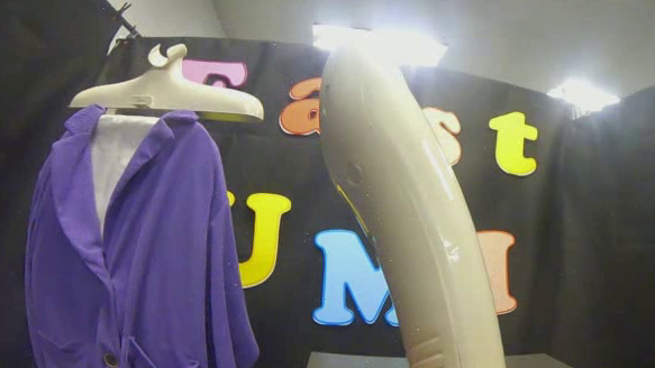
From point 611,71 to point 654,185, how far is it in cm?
282.1

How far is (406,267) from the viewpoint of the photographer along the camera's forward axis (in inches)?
4.27

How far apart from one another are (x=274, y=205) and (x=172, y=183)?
0.572 meters

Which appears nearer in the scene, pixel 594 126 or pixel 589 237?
pixel 589 237

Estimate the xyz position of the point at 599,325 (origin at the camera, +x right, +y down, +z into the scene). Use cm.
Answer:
(75.2, 47.3, 76.6)

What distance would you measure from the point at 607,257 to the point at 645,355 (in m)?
0.369

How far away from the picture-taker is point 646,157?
29.59 inches

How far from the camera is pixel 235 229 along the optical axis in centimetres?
101.3

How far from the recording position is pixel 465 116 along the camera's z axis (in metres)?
1.197

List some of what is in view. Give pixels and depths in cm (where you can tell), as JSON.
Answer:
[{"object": "garment steamer", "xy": [427, 310], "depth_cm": 10.1}, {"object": "pale hanger", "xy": [169, 91]}, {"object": "purple jacket", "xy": [135, 297]}]

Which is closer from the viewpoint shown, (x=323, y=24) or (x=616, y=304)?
(x=616, y=304)

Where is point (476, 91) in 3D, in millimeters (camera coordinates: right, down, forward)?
(519, -404, 1236)

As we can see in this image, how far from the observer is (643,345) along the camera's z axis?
582 millimetres

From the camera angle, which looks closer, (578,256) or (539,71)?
(578,256)

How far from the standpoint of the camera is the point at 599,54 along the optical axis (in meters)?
2.431

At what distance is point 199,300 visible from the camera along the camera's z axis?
1.450 ft

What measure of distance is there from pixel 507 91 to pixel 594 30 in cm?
199.8

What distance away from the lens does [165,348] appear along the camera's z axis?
1.326 feet
